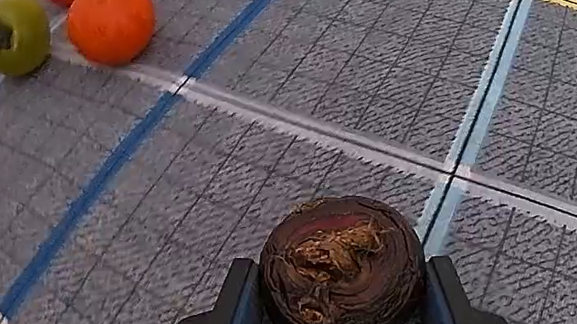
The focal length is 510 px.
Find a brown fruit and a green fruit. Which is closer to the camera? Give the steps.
Brown fruit: pixel (344, 261), depth ~ 10.6 cm
Green fruit: pixel (13, 30), depth ~ 18.3 cm
Depths: 10.6 < 18.3
Closer: brown fruit
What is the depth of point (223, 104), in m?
0.178
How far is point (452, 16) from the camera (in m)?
0.201
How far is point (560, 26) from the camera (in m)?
0.194
